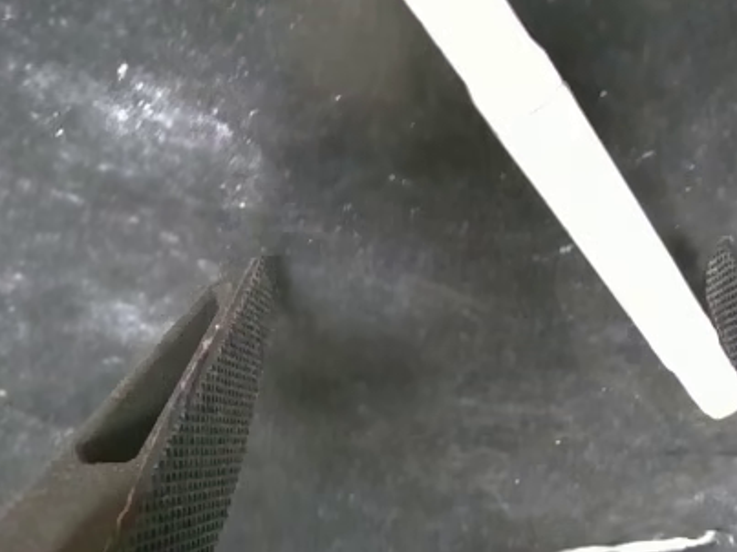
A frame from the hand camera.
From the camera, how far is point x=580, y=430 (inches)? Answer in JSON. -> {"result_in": 6.9}
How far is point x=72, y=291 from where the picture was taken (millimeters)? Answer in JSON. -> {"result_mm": 137}
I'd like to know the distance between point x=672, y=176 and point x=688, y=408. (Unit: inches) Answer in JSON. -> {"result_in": 3.3}
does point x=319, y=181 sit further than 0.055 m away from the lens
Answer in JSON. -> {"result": true}
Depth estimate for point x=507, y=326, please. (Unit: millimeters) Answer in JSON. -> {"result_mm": 151}
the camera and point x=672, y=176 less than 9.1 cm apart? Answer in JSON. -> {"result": false}
